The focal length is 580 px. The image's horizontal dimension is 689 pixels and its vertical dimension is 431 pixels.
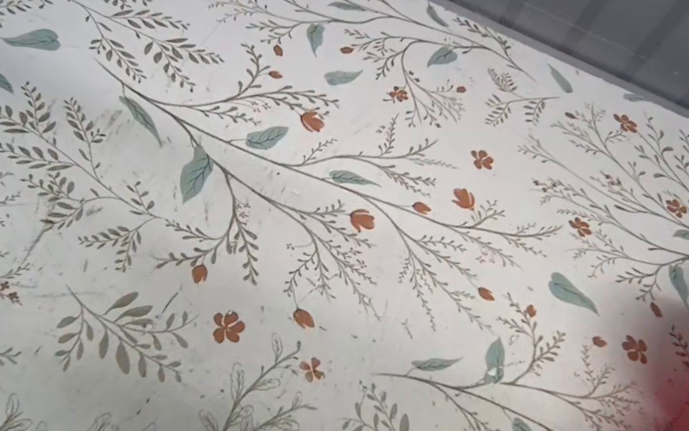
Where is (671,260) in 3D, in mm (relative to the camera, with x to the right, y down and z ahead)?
(209, 30, 405)

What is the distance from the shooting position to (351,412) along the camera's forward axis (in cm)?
27.2

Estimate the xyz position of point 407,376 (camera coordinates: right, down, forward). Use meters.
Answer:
(0.030, 0.076, 0.292)

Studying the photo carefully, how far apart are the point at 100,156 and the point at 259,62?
129 mm

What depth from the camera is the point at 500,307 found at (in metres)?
0.34

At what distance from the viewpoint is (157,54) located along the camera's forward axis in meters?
0.37

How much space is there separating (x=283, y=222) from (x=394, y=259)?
0.07 meters

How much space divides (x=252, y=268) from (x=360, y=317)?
0.06m

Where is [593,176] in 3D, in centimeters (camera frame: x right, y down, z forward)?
(16.9, -2.3, 43.0)

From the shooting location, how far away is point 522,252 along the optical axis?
0.37 m

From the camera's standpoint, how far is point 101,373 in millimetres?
244

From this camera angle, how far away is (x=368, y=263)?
1.071 feet

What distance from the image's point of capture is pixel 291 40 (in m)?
0.42

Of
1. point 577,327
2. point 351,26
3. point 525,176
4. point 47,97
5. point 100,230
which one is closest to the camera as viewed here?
point 100,230

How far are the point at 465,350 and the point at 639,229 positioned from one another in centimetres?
17.5

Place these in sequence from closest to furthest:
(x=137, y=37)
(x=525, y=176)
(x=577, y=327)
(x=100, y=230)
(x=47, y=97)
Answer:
(x=100, y=230) < (x=47, y=97) < (x=577, y=327) < (x=137, y=37) < (x=525, y=176)

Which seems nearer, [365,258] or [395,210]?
[365,258]

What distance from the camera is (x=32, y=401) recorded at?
228 millimetres

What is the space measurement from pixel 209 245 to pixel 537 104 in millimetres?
279

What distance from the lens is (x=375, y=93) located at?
1.350 feet

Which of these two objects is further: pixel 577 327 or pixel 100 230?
pixel 577 327

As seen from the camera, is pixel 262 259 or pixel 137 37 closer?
pixel 262 259

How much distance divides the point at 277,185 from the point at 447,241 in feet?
0.34
